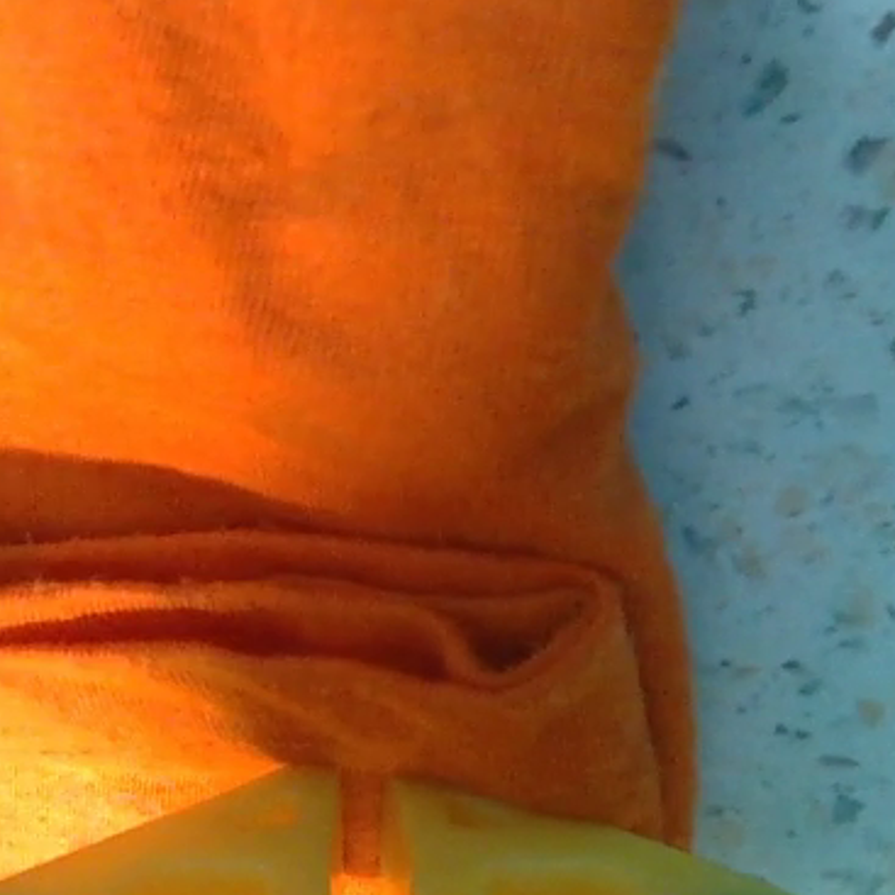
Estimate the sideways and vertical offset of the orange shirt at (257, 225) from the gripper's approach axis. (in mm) You'd move 9 mm to the left and 55 mm up.
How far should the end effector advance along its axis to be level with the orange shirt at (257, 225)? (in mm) Estimated 6 mm.
